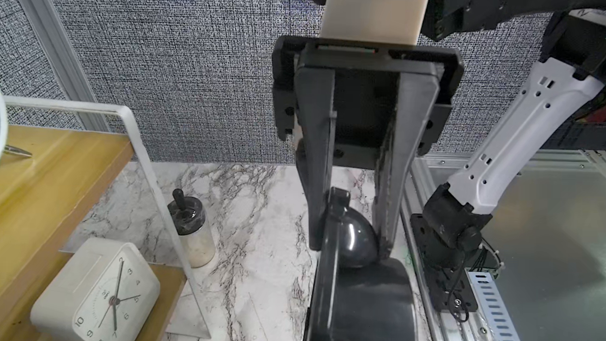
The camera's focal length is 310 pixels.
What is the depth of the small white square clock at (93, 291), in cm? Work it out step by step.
Physical size ≈ 8.7 cm
Endpoints: (61, 270), (143, 324)
Size in pixels = √((143 - 61)² + (324 - 270)²) = 98 px
Distance = focal length × physical size / size in pixels = 310 × 8.7 / 98 = 27.5 cm
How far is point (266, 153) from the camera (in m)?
0.818
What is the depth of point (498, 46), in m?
0.617
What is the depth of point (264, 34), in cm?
63.0
